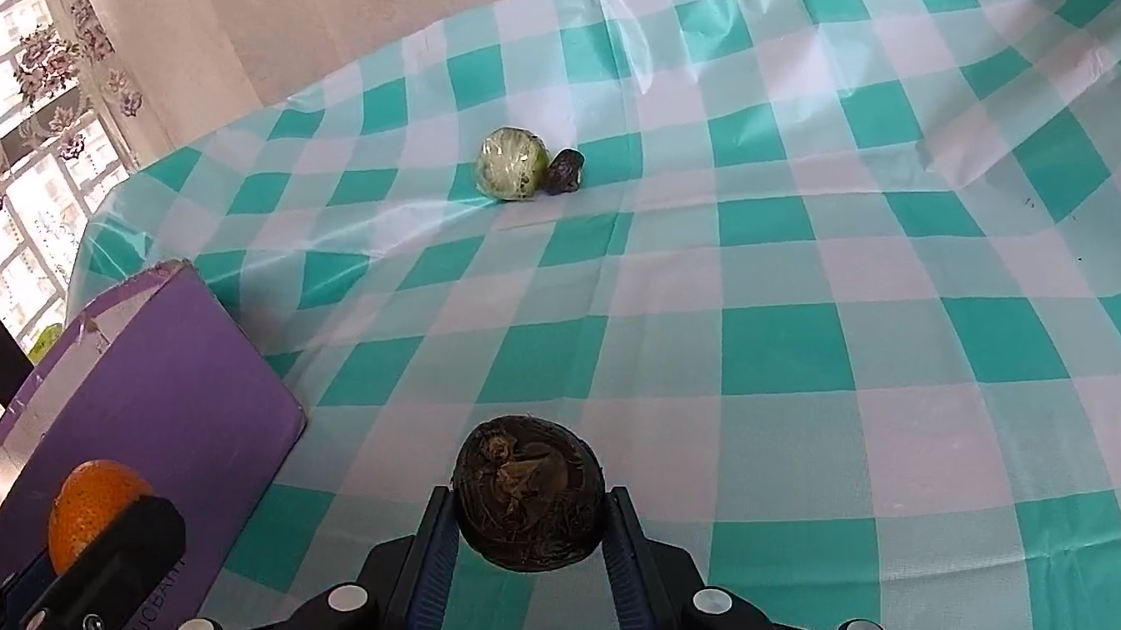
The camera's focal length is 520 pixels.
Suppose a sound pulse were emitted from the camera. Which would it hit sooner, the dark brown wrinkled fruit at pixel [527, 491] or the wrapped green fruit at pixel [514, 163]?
the dark brown wrinkled fruit
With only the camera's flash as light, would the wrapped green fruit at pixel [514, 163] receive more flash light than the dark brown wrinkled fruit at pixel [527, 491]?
no
